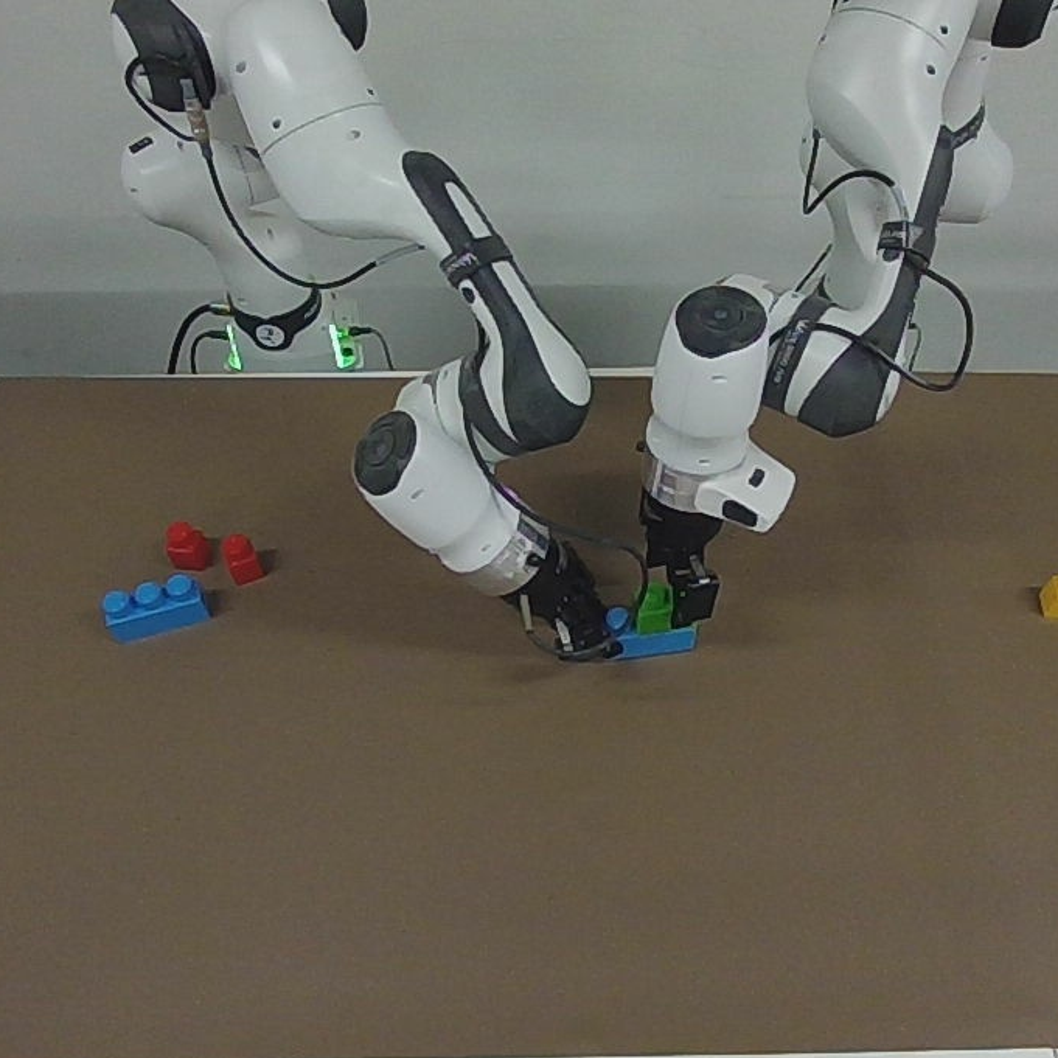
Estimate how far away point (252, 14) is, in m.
0.724
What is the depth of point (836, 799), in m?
0.916
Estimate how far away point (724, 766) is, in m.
0.933
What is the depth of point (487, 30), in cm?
149.5
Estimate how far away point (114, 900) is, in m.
0.848
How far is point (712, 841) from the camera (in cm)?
89.0
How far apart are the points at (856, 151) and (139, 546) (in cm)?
84.1
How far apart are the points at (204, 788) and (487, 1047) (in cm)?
35.9
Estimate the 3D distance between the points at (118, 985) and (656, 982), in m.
0.456
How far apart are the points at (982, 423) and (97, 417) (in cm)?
110.5
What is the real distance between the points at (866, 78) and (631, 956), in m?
0.750
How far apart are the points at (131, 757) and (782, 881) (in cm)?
62.9
